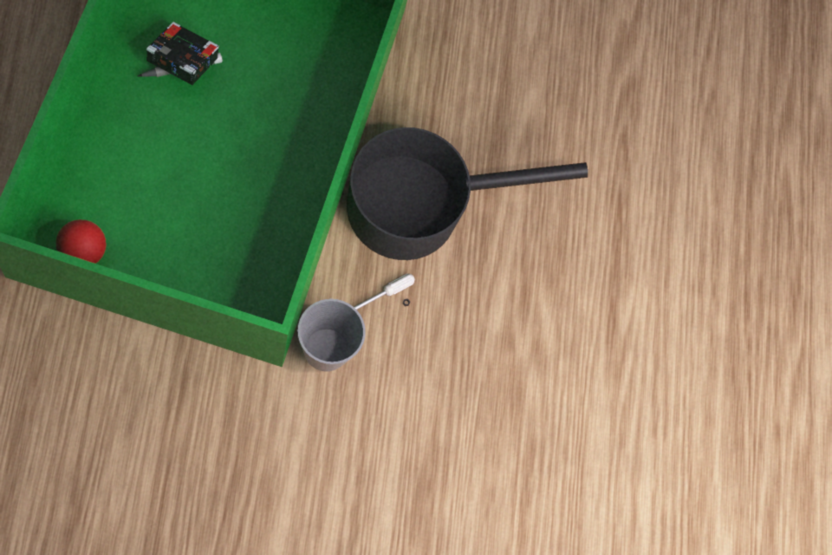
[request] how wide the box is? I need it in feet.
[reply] 0.3 ft
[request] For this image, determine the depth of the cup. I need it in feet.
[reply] 5.8 ft
